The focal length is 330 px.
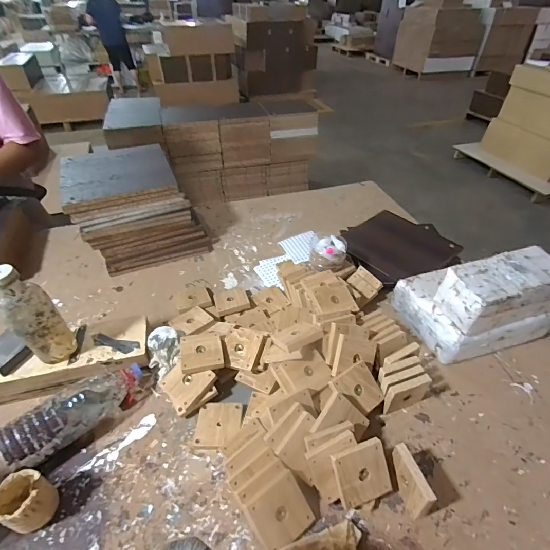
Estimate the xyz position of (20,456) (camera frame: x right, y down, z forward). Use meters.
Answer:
(-0.405, 0.289, 0.535)

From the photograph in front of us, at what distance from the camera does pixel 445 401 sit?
666mm

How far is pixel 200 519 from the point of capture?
0.520 metres

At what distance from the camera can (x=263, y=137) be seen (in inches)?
75.16

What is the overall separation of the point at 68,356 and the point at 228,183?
1497 millimetres

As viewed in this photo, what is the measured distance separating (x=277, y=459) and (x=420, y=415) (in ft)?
0.988

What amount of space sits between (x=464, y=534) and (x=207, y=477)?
412 millimetres

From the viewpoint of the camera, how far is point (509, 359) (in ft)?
2.413

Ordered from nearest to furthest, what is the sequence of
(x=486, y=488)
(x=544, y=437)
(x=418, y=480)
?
(x=418, y=480)
(x=486, y=488)
(x=544, y=437)

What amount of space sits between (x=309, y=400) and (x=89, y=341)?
0.463m

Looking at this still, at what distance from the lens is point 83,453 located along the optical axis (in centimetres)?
60.1

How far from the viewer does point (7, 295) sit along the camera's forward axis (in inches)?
21.60

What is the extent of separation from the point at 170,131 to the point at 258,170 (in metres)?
0.520

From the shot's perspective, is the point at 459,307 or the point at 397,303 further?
the point at 397,303

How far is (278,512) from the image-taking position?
0.494m

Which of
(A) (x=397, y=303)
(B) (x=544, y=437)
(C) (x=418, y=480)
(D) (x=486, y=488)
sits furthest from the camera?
(A) (x=397, y=303)

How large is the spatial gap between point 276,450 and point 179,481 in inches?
7.01

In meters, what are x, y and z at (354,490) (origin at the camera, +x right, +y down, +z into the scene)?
(0.122, 0.330, 0.507)

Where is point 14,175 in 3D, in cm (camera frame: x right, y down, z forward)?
(-82.1, -31.5, 107.1)

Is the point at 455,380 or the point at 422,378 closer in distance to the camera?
the point at 422,378

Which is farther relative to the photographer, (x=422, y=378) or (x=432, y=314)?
(x=432, y=314)

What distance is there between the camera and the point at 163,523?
516 mm

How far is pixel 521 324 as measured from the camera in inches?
27.77
